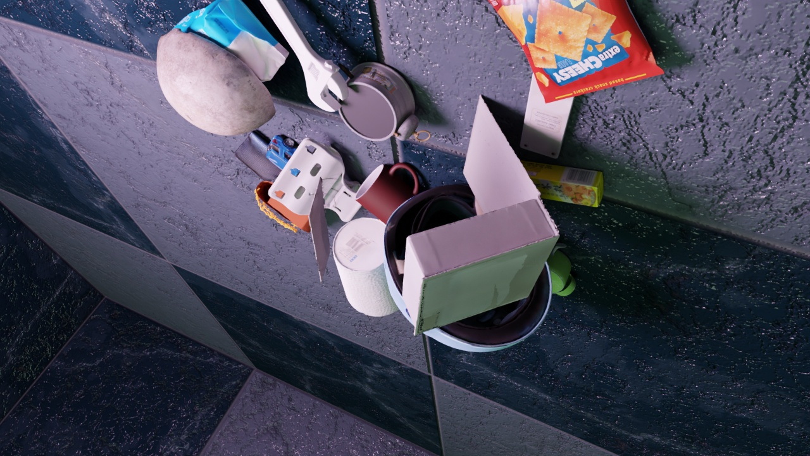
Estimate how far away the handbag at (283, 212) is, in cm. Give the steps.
Edges: (254, 191), (326, 227)
Actual size ≈ 15.2 cm
Apparent size = sqrt((326 - 254)^2 + (227 - 191)^2) = 80 px
Focal length ≈ 580 px
Distance from the camera = focal length * actual size / apparent size = 580 * 15.2 / 80 = 110.2 cm
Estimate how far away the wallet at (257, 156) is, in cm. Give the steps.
Edges: (243, 140), (280, 171)
Actual size ≈ 8.9 cm
Apparent size = sqrt((280 - 243)^2 + (171 - 140)^2) = 48 px
Distance from the camera = focal length * actual size / apparent size = 580 * 8.9 / 48 = 107.5 cm
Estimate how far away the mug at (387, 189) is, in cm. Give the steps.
Edges: (365, 209), (412, 165)
Actual size ≈ 10.3 cm
Apparent size = sqrt((412 - 365)^2 + (209 - 165)^2) = 64 px
Distance from the camera = focal length * actual size / apparent size = 580 * 10.3 / 64 = 93.3 cm
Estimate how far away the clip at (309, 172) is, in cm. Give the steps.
Edges: (285, 164), (357, 212)
Actual size ≈ 14.6 cm
Apparent size = sqrt((357 - 285)^2 + (212 - 164)^2) = 87 px
Distance from the camera = focal length * actual size / apparent size = 580 * 14.6 / 87 = 97.3 cm
